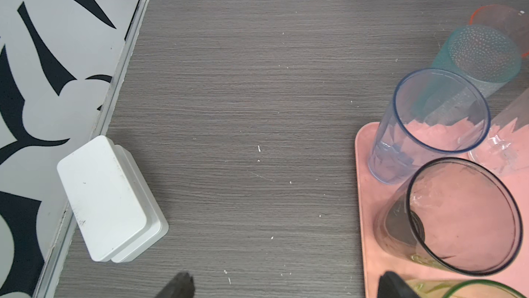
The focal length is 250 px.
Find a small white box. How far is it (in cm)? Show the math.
Location: (118, 215)
Edges: (80, 147), (137, 255)
Size in pixels = √((137 − 80)² + (255 − 147)²) = 122 px
True size ≈ 14.9 cm
Distance = focal length × true size ÷ size in pixels = 250 × 14.9 ÷ 122 = 30.5 cm
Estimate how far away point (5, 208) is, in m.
0.318
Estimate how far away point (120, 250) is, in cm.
28.3
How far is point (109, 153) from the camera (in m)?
0.314
